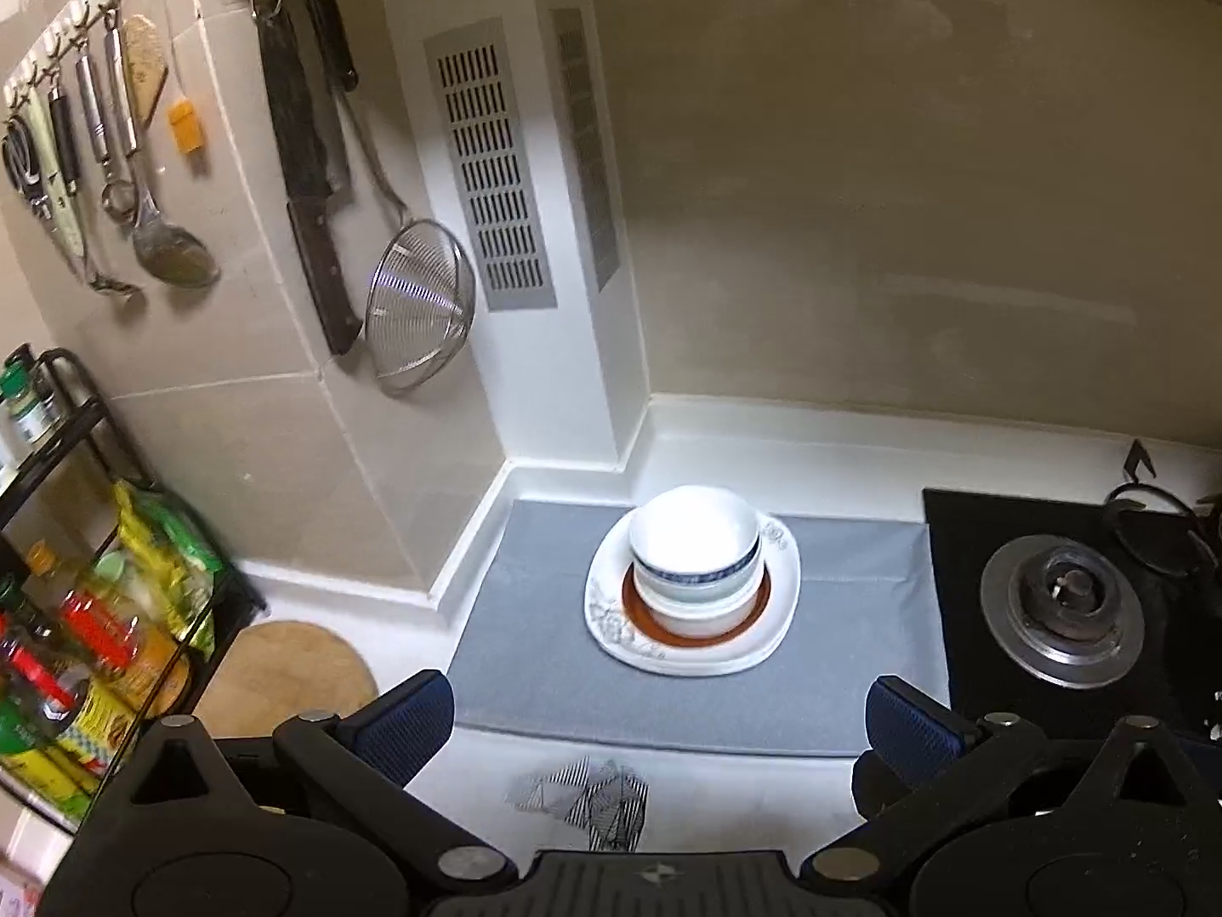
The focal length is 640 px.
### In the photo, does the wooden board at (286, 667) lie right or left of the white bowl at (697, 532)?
Left.

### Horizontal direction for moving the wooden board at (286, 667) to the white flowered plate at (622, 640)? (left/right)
Right.

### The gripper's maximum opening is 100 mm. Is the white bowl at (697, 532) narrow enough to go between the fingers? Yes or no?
No.

